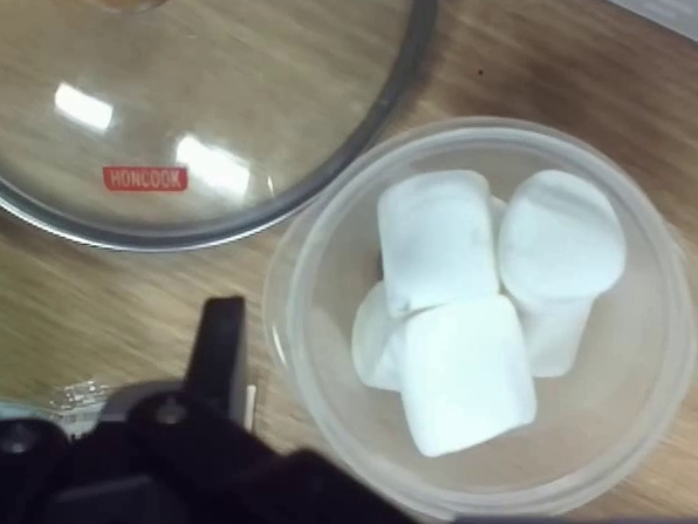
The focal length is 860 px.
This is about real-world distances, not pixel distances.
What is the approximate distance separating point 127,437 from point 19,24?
0.190 meters

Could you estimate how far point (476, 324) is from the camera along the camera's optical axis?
0.185 metres

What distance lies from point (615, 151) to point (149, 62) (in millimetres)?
141

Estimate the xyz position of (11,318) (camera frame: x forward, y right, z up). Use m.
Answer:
(0.273, -0.108, -0.018)

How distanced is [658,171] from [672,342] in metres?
0.073

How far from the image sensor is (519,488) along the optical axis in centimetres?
20.5

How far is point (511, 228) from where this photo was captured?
185 mm

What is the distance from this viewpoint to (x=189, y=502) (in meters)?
0.102

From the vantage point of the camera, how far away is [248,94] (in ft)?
0.842

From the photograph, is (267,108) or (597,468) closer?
(597,468)

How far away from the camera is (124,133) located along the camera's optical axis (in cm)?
26.1

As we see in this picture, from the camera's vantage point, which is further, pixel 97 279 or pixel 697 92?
pixel 97 279

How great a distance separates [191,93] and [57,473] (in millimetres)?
172

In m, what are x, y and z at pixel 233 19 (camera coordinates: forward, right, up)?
(0.254, -0.035, 0.073)

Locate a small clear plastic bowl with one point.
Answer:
(589, 437)

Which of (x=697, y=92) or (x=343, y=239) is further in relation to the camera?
(x=697, y=92)

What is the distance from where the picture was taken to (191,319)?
26.8 cm

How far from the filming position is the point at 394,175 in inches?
7.60
